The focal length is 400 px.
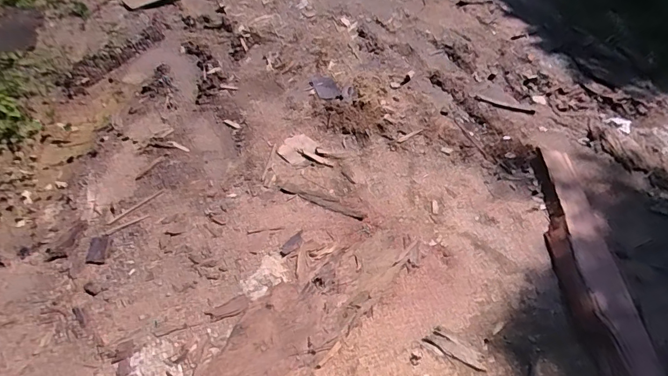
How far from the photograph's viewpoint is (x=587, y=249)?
6.166ft

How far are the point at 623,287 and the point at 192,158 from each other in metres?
2.090

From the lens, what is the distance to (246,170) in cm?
202.3

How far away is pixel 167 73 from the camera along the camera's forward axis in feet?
8.222

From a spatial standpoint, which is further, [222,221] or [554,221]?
[554,221]

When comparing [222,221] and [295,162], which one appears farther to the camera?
[295,162]

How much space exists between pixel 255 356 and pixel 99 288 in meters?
0.660

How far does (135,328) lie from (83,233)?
1.688ft

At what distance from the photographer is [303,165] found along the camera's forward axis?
210.5cm

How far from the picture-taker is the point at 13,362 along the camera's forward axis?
1.269m

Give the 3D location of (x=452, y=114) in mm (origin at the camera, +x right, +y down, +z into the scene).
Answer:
(746, -459, 2564)

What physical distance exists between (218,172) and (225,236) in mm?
399

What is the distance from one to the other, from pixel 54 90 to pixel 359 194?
183.6 centimetres

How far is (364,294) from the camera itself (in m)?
1.612

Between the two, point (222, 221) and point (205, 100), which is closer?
point (222, 221)

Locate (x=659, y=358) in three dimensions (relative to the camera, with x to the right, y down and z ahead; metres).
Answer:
(1.216, 0.639, 1.515)

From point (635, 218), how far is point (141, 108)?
9.076 ft

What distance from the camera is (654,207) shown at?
87.64 inches

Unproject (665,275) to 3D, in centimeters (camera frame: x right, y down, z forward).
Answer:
(157.0, 41.4, 193.1)

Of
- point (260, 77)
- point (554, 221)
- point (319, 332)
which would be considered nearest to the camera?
point (319, 332)

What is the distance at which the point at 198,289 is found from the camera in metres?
1.541

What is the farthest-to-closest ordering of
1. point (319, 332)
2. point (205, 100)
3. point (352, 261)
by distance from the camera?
point (205, 100) → point (352, 261) → point (319, 332)

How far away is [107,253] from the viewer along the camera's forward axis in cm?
157.5
